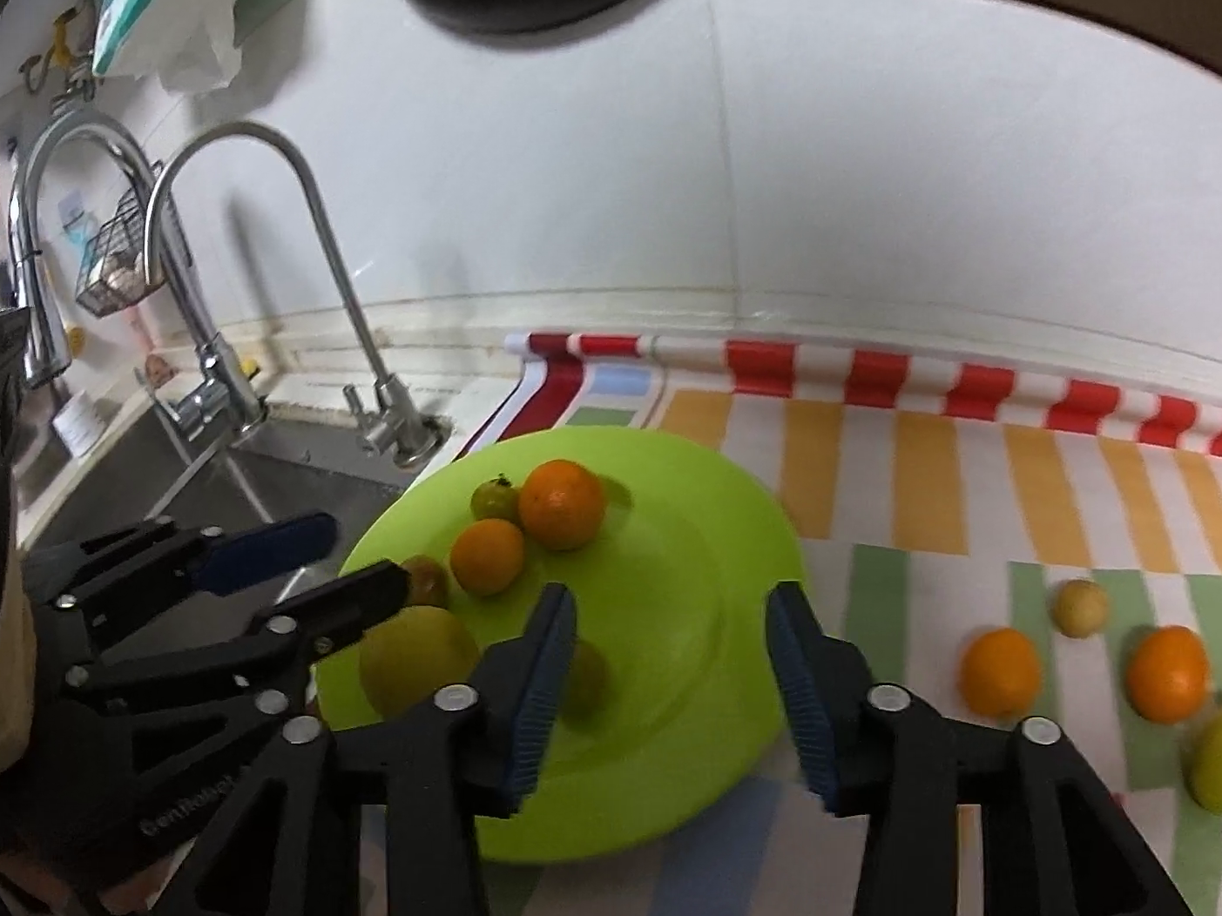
Input: In the picture, is moving to the sink tap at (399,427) from the centre a move towards or away from the left edge?
Output: Towards
Input: If the sink tap were knocked straight sideways toward the closer of the photo's left and right edges, which edge would it head for, right or left?
Output: Left
Input: Say someone nudges the yellow-green fruit at (418,651) straight away from the middle of the picture. Would it slide left or right?
Output: Left
Input: If you cut the picture in two and binned the half without the yellow-green fruit at (418,651), which half, right or left, did you bin?
Output: Right
